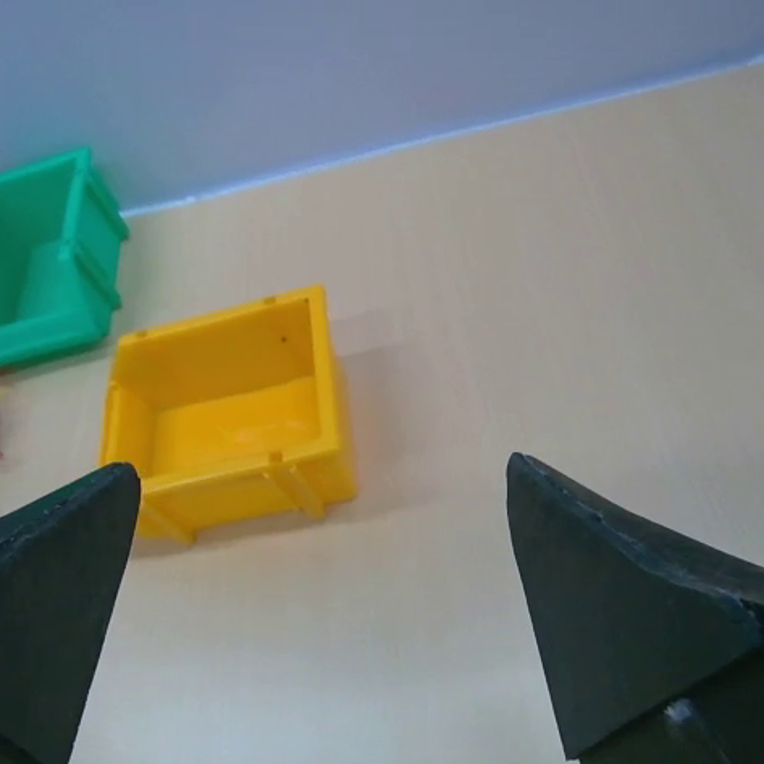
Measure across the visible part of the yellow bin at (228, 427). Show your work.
True span ≈ 13.1 cm
Opposite edges: (201, 315), (242, 521)
Span in pixels = √((242 - 201)² + (521 - 315)²) = 210 px
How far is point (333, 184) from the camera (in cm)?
56.3
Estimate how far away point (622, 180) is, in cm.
47.9
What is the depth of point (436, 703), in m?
0.321
